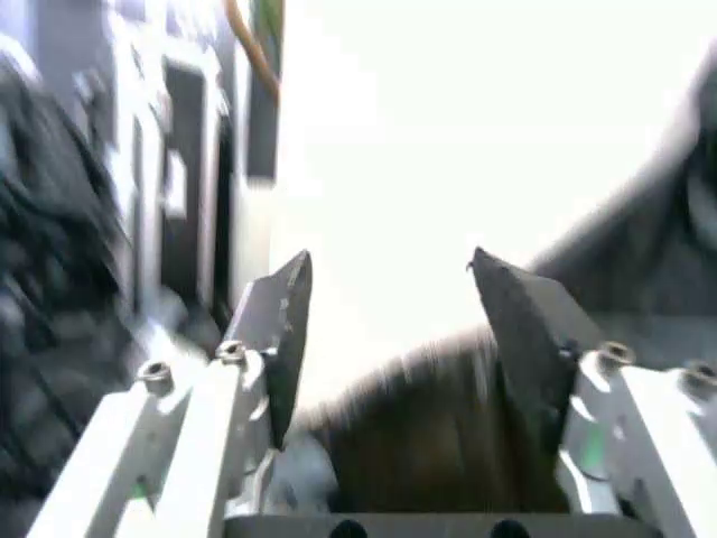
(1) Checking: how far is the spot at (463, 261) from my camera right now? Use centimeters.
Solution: Close to 43.0cm.
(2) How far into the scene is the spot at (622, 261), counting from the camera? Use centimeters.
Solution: Close to 30.0cm.
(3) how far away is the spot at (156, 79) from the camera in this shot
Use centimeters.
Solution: Depth: 88.2cm.
